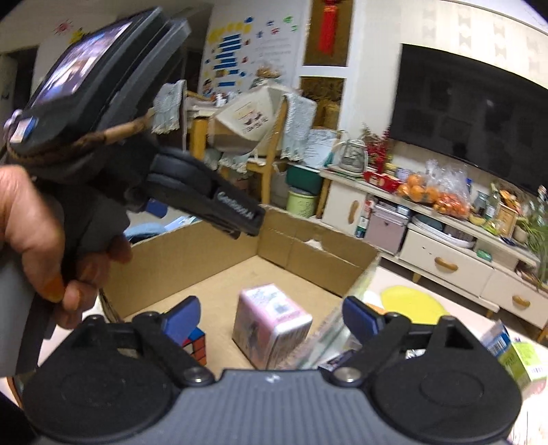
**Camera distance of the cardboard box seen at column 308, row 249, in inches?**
Depth: 15 inches.

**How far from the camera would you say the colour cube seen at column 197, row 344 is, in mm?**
207 millimeters, roughly.

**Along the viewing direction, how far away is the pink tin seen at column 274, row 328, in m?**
Roughly 0.20 meters.

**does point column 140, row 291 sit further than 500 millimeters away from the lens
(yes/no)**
No.

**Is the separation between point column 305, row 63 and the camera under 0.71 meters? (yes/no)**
No.

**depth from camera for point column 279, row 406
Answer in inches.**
Estimated at 2 inches.

